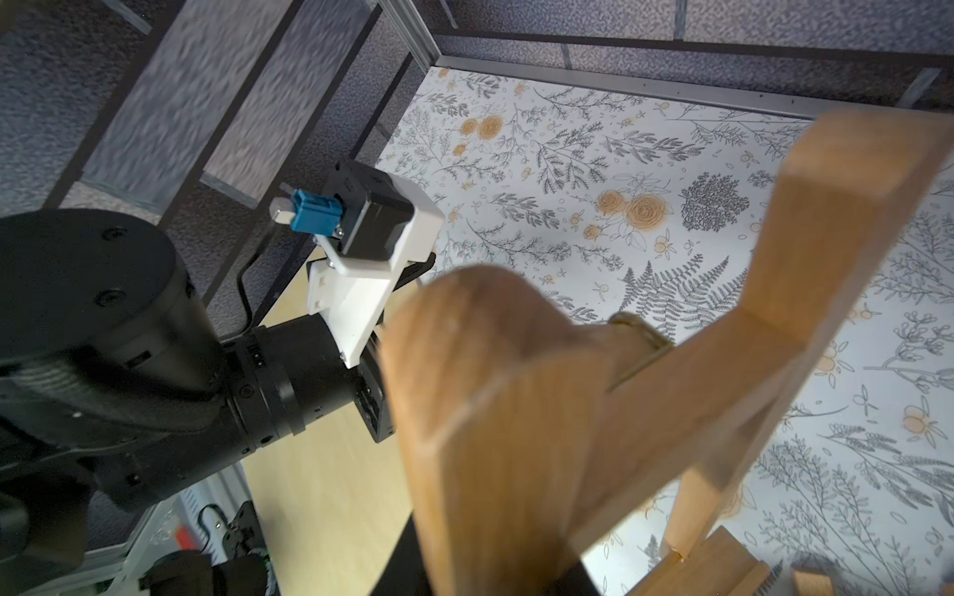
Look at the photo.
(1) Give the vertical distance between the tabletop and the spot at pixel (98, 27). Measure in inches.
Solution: About 12.3 in.
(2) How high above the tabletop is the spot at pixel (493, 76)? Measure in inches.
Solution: About 0.0 in.
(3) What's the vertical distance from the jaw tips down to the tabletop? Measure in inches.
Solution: About 10.4 in.
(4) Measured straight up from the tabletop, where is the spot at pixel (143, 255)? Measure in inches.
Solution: About 12.6 in.
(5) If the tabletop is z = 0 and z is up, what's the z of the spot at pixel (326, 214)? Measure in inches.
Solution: About 10.9 in.
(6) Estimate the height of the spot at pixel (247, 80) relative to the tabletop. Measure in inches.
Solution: About 7.4 in.
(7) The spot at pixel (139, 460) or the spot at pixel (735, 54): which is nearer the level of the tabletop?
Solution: The spot at pixel (735, 54).
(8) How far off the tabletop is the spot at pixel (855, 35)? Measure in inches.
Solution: About 1.6 in.
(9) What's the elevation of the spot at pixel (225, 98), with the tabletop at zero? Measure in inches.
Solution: About 7.8 in.
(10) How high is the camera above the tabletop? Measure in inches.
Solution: About 14.2 in.
